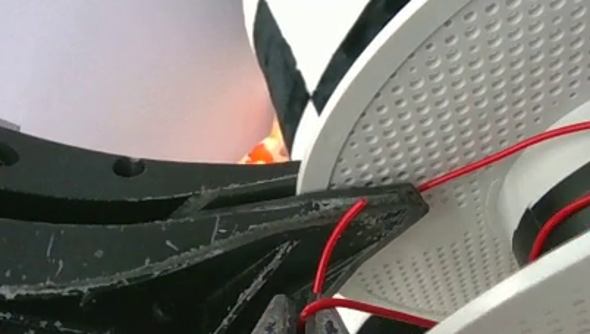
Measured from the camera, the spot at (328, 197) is 168 millimeters away.
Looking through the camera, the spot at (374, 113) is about 151 millimeters away.
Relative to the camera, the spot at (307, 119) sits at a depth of 424 millimeters.
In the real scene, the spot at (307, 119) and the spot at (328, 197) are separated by 259 millimeters, point to point.
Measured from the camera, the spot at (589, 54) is 141 millimeters away.
